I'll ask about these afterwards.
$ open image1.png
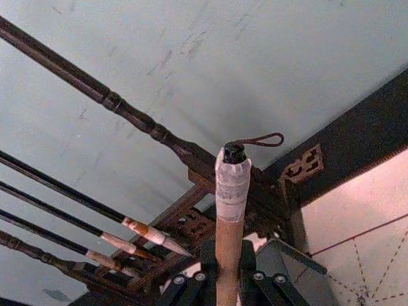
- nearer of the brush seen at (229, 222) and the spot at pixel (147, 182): the brush seen at (229, 222)
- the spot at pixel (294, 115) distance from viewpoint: 34.5 cm
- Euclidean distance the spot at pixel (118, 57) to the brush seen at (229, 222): 24.5 cm
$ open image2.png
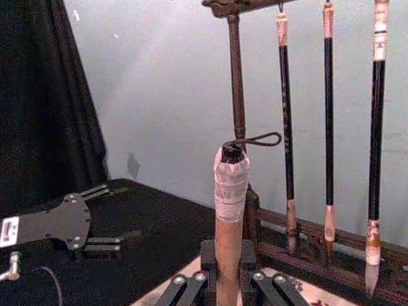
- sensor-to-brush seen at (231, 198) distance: 11.9 cm
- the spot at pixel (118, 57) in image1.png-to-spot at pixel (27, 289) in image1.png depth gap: 47.2 cm
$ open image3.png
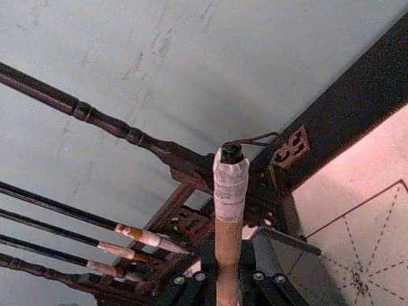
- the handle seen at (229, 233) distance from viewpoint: 14.3 cm
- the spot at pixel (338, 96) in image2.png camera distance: 38.8 cm
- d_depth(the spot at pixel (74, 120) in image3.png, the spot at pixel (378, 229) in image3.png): 16.5 cm
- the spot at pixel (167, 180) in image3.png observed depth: 44.2 cm
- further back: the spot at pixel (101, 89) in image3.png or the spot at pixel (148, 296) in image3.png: the spot at pixel (148, 296) in image3.png
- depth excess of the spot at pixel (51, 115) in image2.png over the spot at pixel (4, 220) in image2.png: 51.8 cm
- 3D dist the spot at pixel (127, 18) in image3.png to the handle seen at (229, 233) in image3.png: 22.9 cm
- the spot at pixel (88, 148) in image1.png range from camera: 42.1 cm
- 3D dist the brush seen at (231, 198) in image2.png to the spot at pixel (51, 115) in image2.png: 88.5 cm
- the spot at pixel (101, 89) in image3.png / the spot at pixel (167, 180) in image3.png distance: 16.0 cm
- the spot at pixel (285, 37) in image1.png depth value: 28.7 cm
